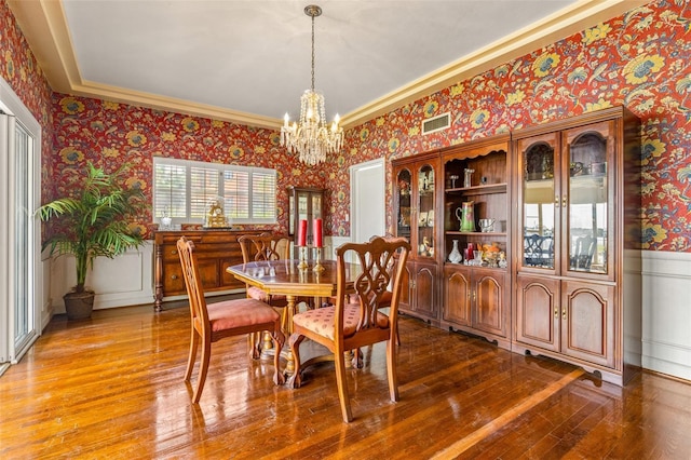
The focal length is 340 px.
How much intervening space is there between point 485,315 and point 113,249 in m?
4.51

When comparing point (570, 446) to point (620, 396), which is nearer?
point (570, 446)

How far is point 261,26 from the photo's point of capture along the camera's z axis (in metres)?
2.98

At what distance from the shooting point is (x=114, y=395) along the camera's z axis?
2.20 metres

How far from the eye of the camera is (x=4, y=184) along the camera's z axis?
264 centimetres

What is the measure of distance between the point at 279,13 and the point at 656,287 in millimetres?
3699

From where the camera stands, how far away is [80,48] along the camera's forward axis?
10.9ft

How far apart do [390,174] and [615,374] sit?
341 centimetres

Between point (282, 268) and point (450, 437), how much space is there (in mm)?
1699

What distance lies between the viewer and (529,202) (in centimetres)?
295

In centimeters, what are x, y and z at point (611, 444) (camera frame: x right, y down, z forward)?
(136, 109, 171)

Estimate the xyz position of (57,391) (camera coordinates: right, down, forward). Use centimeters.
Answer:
(-193, 108, 225)

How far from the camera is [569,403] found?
6.94 ft

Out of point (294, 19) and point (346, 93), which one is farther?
point (346, 93)

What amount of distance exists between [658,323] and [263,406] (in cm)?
294

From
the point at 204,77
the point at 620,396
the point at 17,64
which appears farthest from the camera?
the point at 204,77

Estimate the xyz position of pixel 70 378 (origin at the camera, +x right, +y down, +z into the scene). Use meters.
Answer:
(-2.00, 1.08, 2.44)

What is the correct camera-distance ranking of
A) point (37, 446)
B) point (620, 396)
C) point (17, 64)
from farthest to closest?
point (17, 64), point (620, 396), point (37, 446)

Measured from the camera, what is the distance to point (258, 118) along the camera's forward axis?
5402 millimetres

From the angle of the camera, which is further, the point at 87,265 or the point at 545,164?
the point at 87,265

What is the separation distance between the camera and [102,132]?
4.49 metres

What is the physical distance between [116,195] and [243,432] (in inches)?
140

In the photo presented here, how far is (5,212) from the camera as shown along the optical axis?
2.64m
